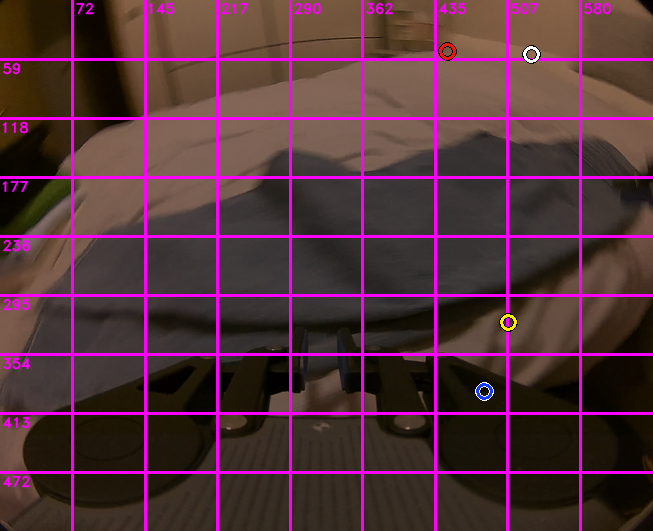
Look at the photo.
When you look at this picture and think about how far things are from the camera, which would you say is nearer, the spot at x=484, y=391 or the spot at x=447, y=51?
The spot at x=484, y=391

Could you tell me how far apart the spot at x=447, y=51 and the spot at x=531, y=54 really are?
66.6 cm

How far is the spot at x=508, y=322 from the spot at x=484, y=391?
16.8 cm

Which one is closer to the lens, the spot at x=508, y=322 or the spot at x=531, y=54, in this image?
The spot at x=508, y=322

